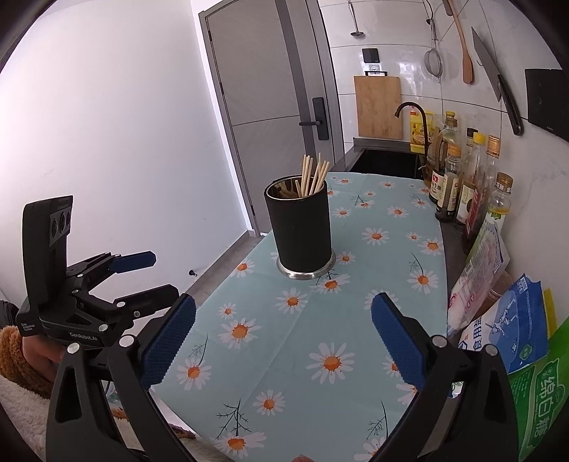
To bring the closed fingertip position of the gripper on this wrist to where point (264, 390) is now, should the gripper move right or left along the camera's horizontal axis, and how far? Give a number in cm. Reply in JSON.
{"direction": "left", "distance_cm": 2.5}

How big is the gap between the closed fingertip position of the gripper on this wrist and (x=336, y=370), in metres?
0.204

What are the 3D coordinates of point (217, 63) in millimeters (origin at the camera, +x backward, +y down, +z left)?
(-1217, -1316, 495)

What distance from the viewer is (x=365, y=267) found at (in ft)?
1.307

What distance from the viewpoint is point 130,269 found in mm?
209

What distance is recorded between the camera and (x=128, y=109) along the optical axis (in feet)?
3.028

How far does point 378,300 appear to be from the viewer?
0.102 m

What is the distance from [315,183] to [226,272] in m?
1.551

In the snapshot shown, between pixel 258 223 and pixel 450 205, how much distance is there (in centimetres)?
175.4

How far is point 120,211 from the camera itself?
1057 mm

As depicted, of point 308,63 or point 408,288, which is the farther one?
point 308,63

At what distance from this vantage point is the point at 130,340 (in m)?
0.062

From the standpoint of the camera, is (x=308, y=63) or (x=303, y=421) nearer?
(x=303, y=421)

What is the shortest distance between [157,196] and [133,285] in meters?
0.618

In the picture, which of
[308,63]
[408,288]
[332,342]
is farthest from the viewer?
[308,63]

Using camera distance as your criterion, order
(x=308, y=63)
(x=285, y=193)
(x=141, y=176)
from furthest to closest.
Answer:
(x=141, y=176)
(x=308, y=63)
(x=285, y=193)

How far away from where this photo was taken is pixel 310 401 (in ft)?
0.725

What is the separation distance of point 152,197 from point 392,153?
147.2cm

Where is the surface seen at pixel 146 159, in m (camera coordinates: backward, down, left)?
(-1.140, -0.492, 0.869)

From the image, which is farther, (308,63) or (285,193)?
(308,63)

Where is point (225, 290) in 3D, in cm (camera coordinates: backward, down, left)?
(-41.4, 10.8, 11.1)

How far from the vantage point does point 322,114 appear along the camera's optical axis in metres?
1.163

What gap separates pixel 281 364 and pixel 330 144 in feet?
4.233

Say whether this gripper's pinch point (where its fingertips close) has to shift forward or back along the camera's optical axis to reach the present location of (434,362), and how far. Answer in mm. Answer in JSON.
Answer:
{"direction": "back", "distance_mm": 75}

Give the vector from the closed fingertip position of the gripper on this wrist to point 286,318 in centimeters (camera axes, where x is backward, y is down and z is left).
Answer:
(-21.2, 9.8, -0.6)

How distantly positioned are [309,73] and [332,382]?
141.8 cm

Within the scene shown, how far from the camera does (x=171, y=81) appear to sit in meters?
1.096
